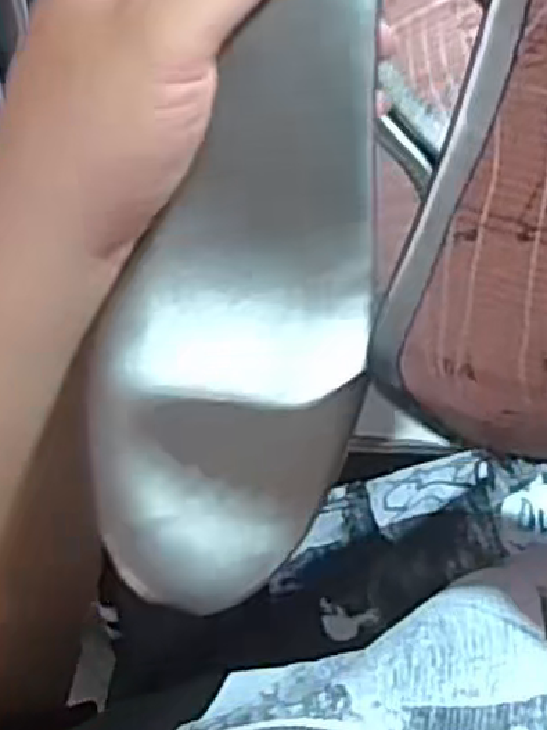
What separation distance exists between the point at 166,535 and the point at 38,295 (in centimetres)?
7.8

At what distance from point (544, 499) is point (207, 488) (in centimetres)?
16.2

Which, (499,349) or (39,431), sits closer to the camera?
(499,349)

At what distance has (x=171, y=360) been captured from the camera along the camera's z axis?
0.282 m

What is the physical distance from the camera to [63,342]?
29.3 centimetres

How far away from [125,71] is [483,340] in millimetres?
109

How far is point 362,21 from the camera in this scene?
0.285 metres

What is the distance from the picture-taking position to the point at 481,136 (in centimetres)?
22.0

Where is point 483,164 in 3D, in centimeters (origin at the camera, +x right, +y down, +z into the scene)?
(4.5, -4.2, 22.3)

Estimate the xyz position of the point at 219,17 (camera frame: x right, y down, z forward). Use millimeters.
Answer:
(-13, -84, 259)

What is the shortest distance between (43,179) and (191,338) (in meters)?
0.058

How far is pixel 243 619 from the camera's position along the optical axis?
411mm

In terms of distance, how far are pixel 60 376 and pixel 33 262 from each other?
0.033 metres

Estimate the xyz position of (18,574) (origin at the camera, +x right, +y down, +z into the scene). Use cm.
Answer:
(-8.1, 6.7, 31.7)

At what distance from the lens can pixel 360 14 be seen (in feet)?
0.934

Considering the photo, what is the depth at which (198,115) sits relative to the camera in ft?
0.876

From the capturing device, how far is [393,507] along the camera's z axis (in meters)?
0.401

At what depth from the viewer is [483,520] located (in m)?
0.371

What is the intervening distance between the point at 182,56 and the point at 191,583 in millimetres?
134

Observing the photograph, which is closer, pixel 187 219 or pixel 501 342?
pixel 501 342
